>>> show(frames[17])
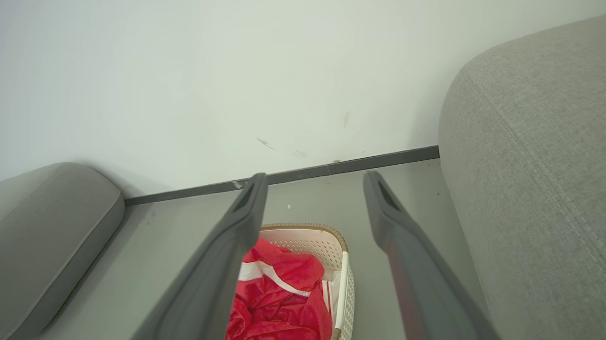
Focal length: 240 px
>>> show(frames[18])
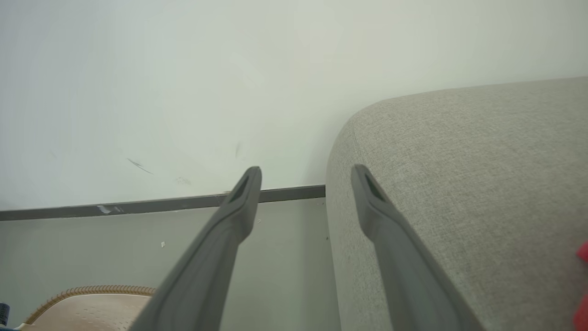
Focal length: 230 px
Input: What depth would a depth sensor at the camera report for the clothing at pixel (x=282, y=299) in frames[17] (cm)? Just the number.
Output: 47.7
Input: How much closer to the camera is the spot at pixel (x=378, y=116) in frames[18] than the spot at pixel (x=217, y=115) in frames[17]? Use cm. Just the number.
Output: 39.5
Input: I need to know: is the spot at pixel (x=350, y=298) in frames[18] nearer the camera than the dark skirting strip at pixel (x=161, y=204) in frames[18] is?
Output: yes
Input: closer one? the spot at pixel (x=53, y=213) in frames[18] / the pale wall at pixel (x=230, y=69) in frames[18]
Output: pale wall at pixel (x=230, y=69) in frames[18]
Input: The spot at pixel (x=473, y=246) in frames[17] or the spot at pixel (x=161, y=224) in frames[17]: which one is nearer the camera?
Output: spot at pixel (x=473, y=246) in frames[17]
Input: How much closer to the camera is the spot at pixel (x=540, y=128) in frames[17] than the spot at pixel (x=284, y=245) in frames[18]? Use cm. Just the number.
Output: 30.6
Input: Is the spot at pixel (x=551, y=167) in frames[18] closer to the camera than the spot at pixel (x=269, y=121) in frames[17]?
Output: yes
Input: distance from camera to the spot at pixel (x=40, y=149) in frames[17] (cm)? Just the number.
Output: 94.2
